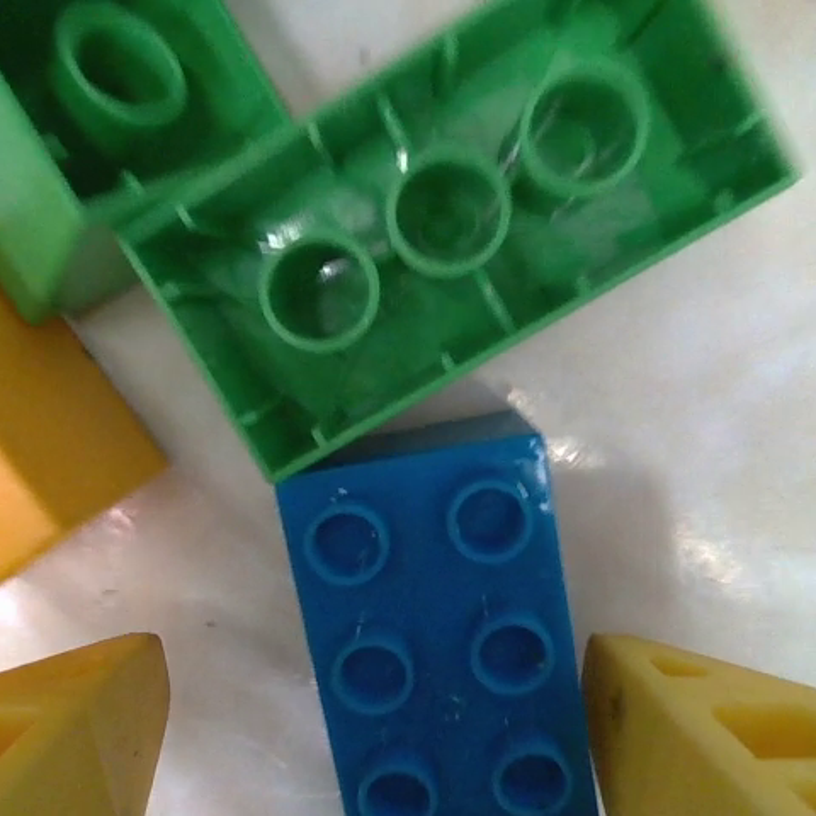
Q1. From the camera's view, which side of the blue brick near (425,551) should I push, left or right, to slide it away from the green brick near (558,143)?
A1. right

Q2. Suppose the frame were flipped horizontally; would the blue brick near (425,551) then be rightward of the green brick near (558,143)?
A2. yes

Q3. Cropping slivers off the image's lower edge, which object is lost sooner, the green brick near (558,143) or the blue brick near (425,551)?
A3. the blue brick

